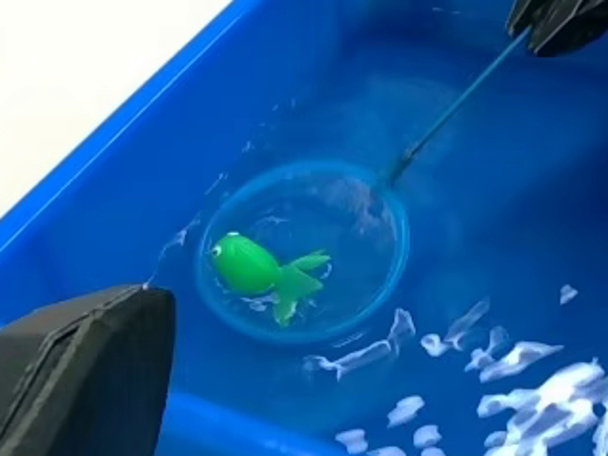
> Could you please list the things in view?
There is a green toy fish, a round blue net with a thin handle, a blue tub of water, and dark gripper fingers.
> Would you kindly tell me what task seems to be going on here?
A toy fish is being scooped out of water with a round net.
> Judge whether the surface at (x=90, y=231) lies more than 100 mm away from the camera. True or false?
True.
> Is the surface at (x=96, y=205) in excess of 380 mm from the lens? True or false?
False.
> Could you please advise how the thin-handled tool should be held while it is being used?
Firmly by its handle, keeping it steady.
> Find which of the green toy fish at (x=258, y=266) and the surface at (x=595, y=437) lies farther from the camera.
The green toy fish at (x=258, y=266), by depth.
